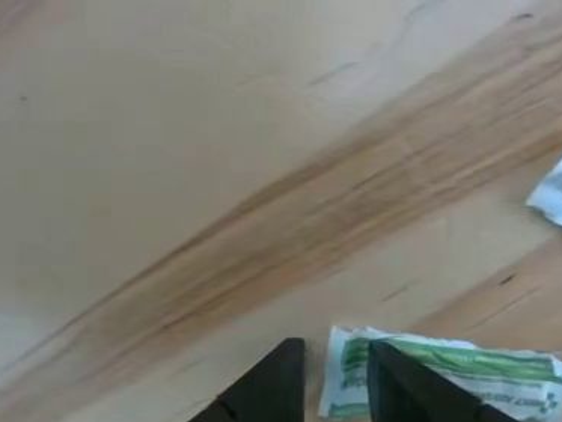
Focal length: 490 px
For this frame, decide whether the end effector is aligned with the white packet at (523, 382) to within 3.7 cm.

no

